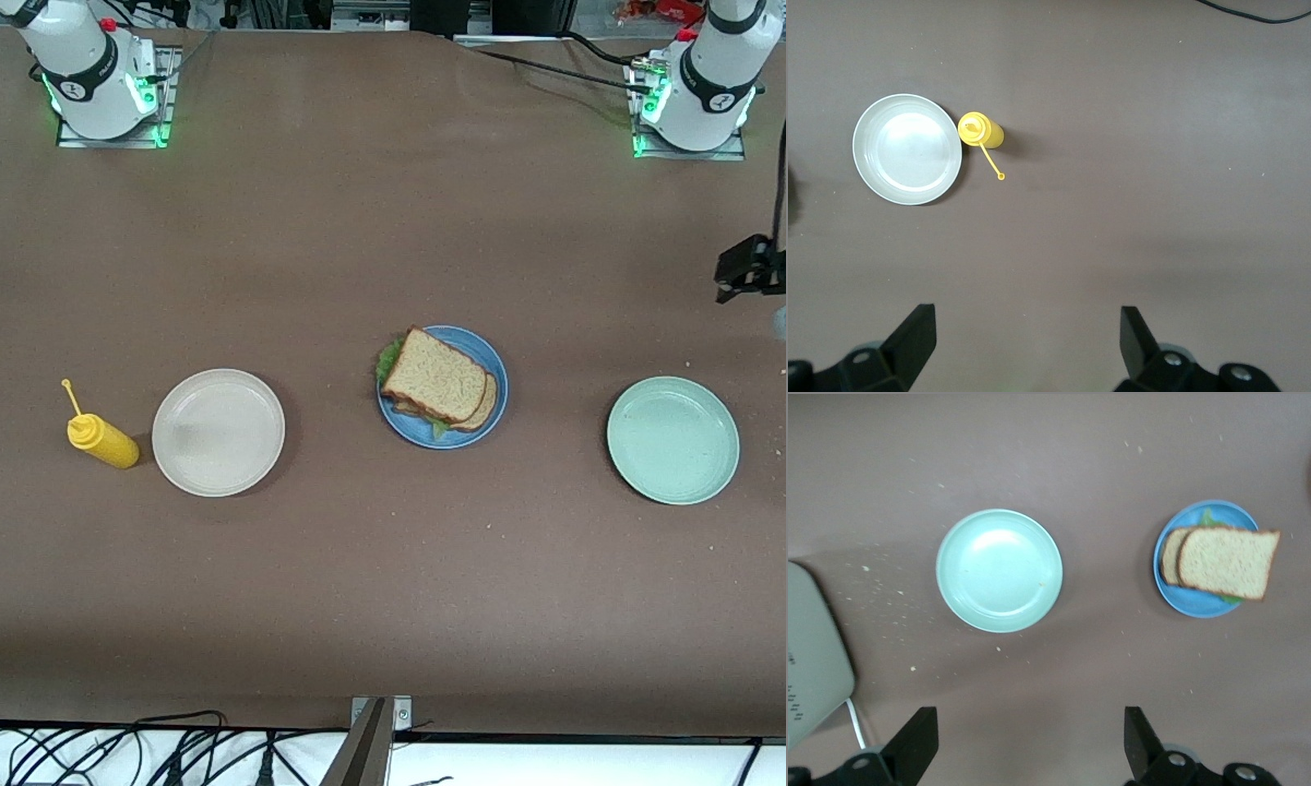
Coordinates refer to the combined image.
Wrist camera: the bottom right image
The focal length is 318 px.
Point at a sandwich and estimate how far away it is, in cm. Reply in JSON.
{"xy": [1226, 562], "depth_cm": 49.8}
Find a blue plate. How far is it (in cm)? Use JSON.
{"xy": [1197, 607], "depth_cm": 56.1}
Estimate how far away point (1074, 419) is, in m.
0.497
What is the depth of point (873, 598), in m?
0.516
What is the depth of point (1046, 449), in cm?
50.1
